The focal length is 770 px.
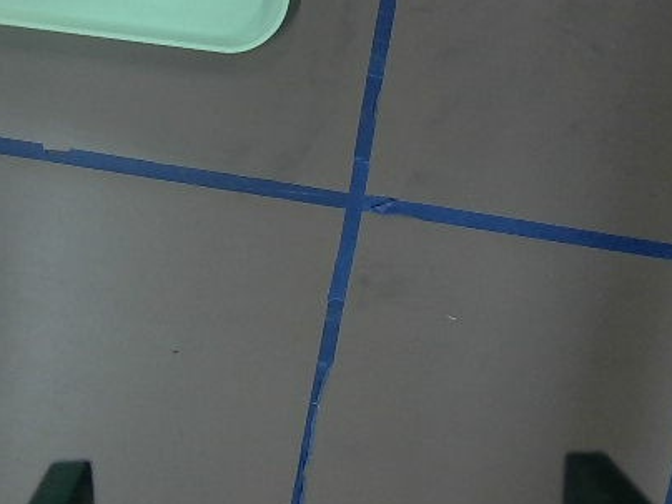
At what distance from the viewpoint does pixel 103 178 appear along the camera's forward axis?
17.74 inches

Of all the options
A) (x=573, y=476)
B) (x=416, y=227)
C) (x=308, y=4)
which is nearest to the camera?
(x=573, y=476)

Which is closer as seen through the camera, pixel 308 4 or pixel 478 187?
pixel 308 4

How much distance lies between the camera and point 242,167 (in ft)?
1.507

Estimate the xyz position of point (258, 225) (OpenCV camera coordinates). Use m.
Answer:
(-0.047, -0.016, 0.467)

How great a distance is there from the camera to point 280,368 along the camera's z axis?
48.4 centimetres

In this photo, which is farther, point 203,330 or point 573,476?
point 203,330

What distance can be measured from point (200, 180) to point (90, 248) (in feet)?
0.257

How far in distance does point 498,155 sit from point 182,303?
0.697 feet

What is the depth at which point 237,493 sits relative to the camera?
49.4 centimetres

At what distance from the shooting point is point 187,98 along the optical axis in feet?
1.471

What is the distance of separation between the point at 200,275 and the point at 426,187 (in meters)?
0.148

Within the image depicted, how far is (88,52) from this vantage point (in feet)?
1.432

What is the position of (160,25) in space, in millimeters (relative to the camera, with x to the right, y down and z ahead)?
(-102, -132, 437)

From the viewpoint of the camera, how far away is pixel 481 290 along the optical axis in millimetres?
491

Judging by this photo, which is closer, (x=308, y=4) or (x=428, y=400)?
(x=308, y=4)

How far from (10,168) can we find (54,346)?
4.39 inches

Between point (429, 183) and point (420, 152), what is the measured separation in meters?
0.020

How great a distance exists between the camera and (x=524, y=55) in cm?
46.8

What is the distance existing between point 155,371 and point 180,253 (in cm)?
7.5

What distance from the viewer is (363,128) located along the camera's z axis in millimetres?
464

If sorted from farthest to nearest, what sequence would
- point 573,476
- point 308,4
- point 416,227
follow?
point 416,227 > point 308,4 > point 573,476

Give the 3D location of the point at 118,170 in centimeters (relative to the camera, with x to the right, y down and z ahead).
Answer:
(-13.0, -4.8, 45.1)
